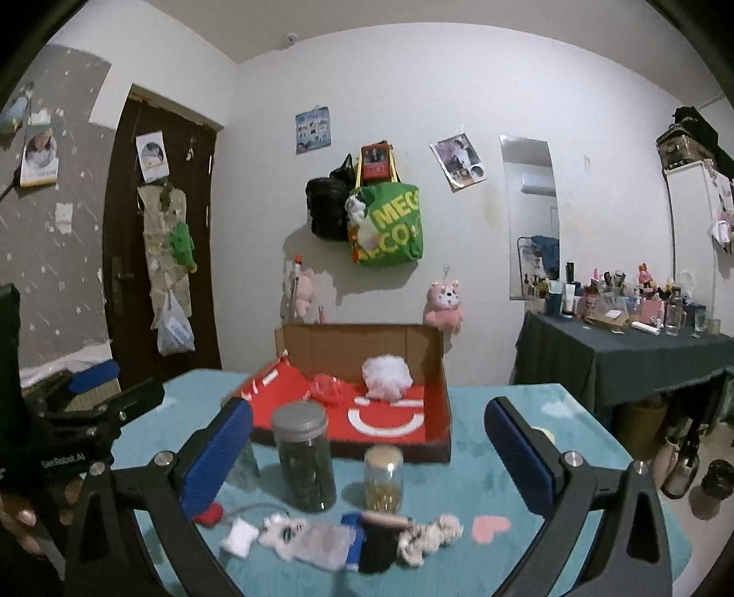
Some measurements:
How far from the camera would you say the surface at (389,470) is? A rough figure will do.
25 cm.
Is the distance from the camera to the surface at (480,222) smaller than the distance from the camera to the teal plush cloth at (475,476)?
No.
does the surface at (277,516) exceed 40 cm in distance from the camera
No.
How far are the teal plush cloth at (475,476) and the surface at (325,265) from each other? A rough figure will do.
127 cm.
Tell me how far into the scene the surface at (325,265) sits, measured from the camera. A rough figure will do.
143 cm.
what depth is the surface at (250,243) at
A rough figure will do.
150 cm.
